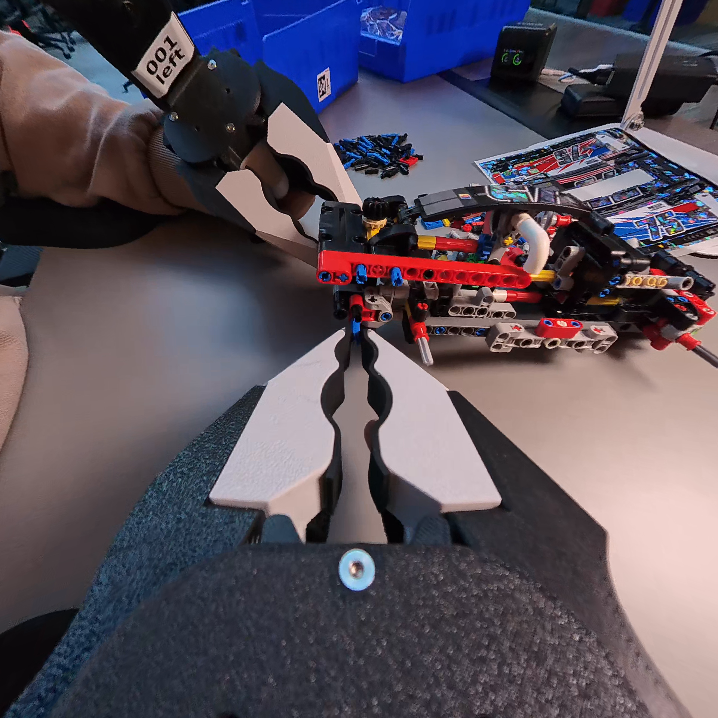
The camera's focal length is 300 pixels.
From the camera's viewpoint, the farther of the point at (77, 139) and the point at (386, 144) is the point at (386, 144).
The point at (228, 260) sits 27.7 cm from the camera.
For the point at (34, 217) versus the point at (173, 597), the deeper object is the point at (34, 217).
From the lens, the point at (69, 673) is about 4.2 cm away.
